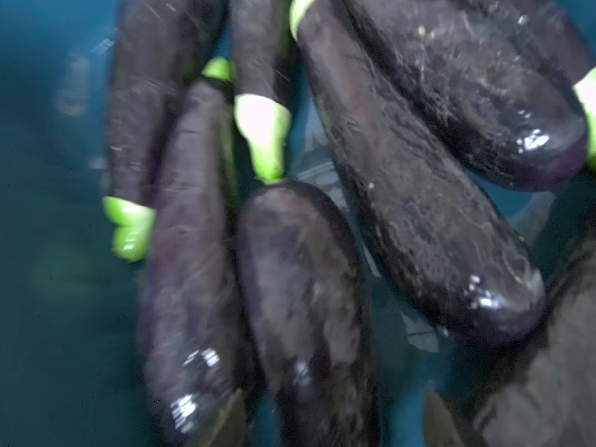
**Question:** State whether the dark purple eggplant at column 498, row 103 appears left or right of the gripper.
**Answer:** Right

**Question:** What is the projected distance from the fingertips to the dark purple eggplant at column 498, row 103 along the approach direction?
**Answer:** 5.9 centimetres

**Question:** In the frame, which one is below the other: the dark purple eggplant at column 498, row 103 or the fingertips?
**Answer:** The fingertips

